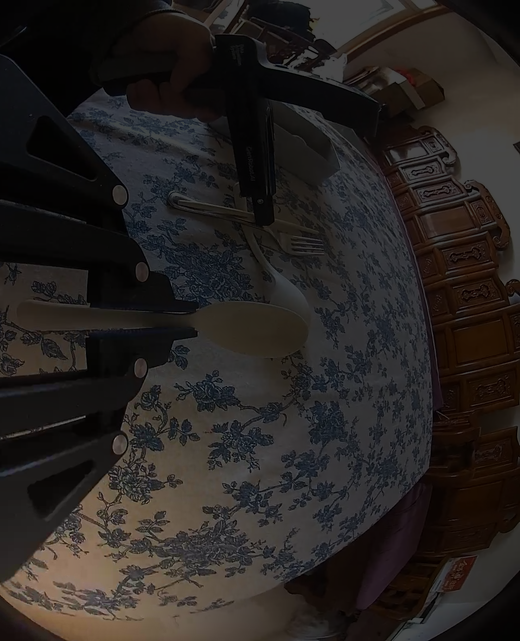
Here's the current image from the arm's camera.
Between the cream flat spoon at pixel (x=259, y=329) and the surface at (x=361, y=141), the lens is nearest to the cream flat spoon at pixel (x=259, y=329).
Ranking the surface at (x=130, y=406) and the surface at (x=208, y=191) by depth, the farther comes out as the surface at (x=208, y=191).
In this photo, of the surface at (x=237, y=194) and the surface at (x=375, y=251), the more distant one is the surface at (x=375, y=251).
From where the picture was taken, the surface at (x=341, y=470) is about 234 millimeters away.
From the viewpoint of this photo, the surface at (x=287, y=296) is 222 millimeters away.
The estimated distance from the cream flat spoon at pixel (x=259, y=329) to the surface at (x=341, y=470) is 209 millimeters.
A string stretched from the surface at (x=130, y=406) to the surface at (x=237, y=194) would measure 227 millimeters.
